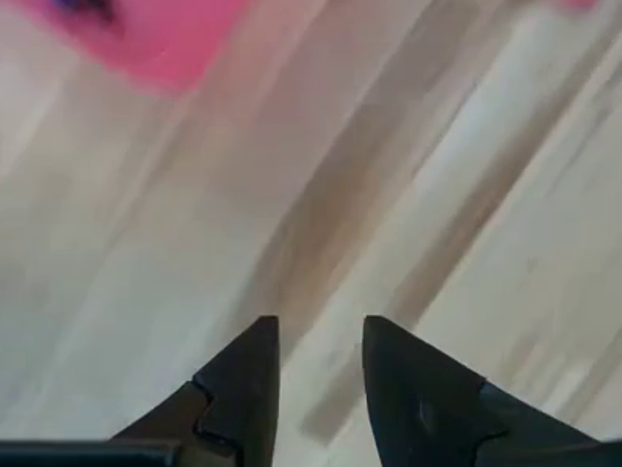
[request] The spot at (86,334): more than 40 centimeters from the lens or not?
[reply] no
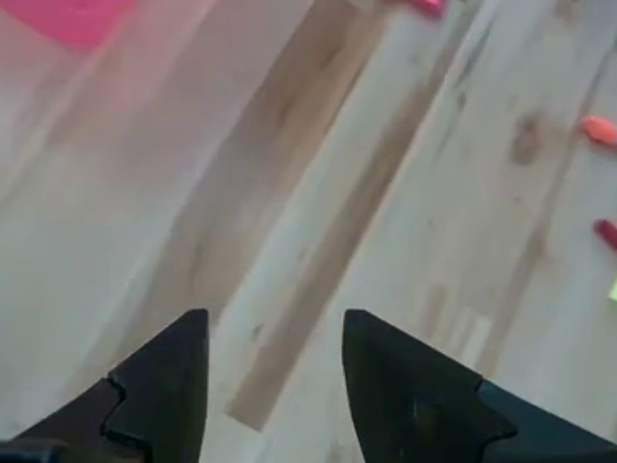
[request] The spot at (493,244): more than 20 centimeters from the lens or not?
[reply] yes
